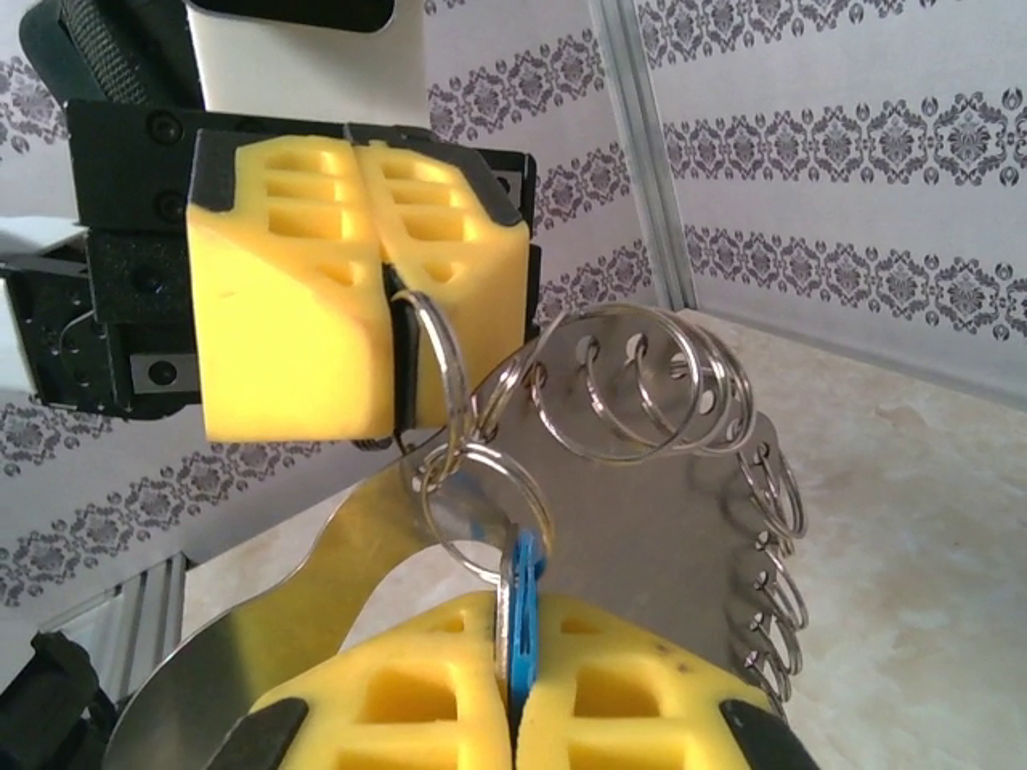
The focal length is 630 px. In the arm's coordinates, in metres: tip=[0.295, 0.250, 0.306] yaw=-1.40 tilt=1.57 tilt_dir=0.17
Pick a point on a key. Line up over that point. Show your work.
Key: at (522, 602)
Where the gripper would land: (518, 630)
Gap right in the picture ≈ 0.006 m
Gap up in the picture ≈ -0.012 m (measured parallel to the ground, though from here the point appears above the landing spot)
Picture right, in the arm's axes = (cos(yaw), sin(yaw)) = (cos(-1.40), sin(-1.40)) = (0.170, -0.985)
Picture up, in the arm's axes = (-sin(yaw), cos(yaw)) = (0.985, 0.170)
Move = gap right · picture right + gap up · picture up = 0.006 · (0.170, -0.985) + (-0.012) · (0.985, 0.170) = (-0.011, -0.008) m
Target = tip + move = (0.295, 0.250) + (-0.011, -0.008) = (0.284, 0.242) m
Distance to move = √((-0.011)² + (-0.008)²) = 0.014 m
Lined up before the move (within 0.02 m)? 0.014 < 0.02, so yes
